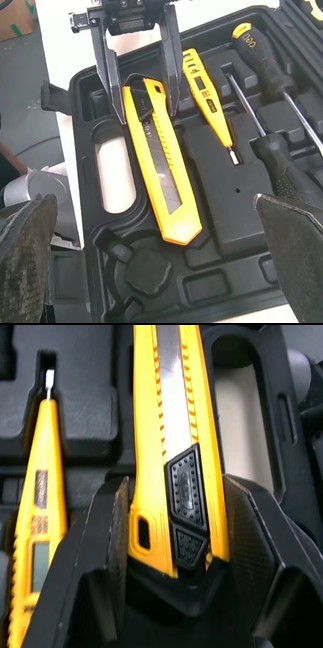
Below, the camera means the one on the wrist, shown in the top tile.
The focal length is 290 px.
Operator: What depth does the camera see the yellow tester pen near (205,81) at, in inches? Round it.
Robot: 9 inches
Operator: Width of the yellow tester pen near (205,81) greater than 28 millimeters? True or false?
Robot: false
